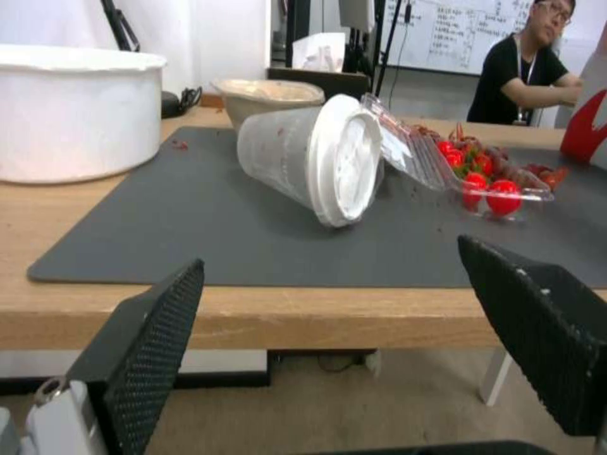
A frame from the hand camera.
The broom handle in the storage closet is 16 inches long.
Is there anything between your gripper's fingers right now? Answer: No, your gripper is open and isn't holding or touching anything.
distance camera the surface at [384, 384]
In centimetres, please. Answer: I'd estimate 117.6cm.
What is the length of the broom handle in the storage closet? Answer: The broom handle is 16 inches long.
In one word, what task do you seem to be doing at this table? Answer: Cleaning
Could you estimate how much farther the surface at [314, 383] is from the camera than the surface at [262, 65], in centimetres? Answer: Around 41.9cm deeper.
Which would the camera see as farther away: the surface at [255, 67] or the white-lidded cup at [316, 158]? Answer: Farther: the surface at [255, 67]
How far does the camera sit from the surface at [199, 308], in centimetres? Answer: Close to 21.0cm.
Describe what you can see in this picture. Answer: Your open gripper faces a wooden table with a dark gray mat, where a lidded cup lies on its side among bowls and an open clear container of small red tomatoes, with a person in a black shirt and a whiteboard in the background.
